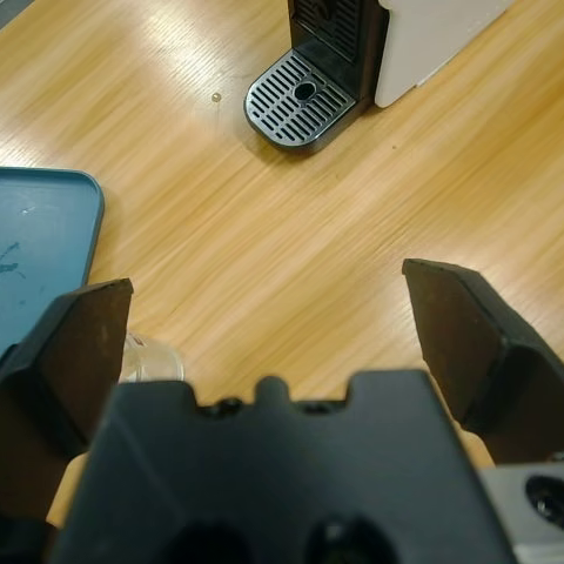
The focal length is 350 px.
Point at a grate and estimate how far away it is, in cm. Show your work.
Pixel: (293, 102)
Endpoints: (263, 135), (323, 74)
Size in pixels = sqrt((323 - 263)^2 + (135 - 74)^2) = 86 px
Actual size: about 7.6 cm
Depth = focal length * actual size / size in pixels = 350 * 7.6 / 86 = 30.9 cm
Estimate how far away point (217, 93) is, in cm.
34.7
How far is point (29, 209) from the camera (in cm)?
35.1
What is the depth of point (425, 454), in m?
0.046
